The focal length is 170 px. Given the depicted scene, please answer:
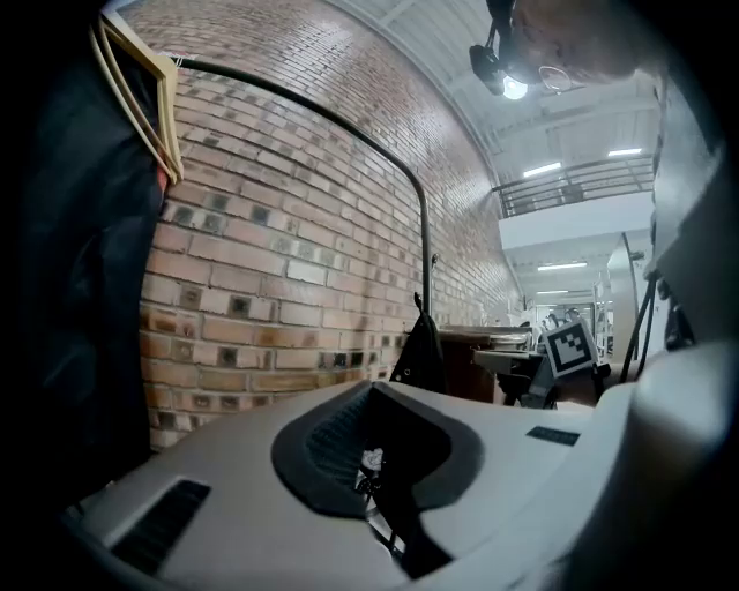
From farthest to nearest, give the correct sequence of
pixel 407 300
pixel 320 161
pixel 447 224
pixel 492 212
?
pixel 492 212 > pixel 447 224 > pixel 407 300 > pixel 320 161

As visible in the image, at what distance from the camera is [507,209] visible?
10.859 ft

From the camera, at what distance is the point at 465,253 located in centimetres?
139.3

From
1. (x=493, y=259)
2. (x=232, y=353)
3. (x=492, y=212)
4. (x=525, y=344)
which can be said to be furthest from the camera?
(x=492, y=212)

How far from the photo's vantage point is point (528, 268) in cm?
400.8

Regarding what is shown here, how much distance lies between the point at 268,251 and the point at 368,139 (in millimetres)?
414

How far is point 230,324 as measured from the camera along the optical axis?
0.352 metres

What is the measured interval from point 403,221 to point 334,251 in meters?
0.441

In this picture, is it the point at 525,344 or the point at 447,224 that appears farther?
the point at 447,224

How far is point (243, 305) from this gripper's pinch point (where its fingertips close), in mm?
419

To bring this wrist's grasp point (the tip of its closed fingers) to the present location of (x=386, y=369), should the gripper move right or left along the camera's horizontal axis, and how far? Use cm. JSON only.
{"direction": "right", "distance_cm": 5.3}

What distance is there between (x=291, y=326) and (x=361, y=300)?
257 mm

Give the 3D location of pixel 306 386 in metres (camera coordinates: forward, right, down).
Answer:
(0.463, -0.190, 0.269)

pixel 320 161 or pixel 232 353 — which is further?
pixel 320 161

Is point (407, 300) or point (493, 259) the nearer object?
point (407, 300)

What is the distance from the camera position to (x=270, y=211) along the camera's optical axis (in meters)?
0.423

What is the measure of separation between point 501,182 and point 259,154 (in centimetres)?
569.1

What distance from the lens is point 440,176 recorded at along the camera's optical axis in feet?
3.968

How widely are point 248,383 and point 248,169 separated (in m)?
0.590

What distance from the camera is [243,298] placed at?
375 millimetres

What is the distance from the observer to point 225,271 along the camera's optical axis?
1.148ft

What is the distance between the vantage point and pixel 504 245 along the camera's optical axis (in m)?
3.185

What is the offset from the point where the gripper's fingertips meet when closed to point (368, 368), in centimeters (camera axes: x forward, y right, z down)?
(50.9, -1.6, 22.1)

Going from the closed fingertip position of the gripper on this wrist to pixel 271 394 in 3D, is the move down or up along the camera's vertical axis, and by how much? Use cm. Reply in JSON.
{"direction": "down", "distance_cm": 21.5}

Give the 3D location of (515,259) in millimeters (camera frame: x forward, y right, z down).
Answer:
(3591, 3609, -905)

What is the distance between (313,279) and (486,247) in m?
2.345

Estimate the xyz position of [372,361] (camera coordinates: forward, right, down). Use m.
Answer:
(0.632, 0.005, 0.252)
